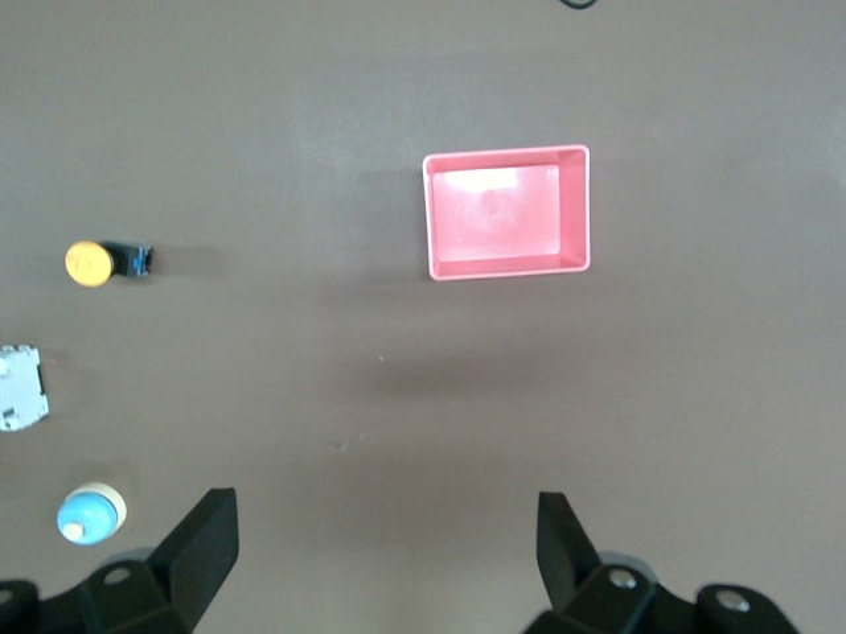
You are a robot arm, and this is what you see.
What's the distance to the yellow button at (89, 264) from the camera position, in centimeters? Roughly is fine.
Maybe 45cm.
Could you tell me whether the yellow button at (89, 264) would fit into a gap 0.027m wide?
No
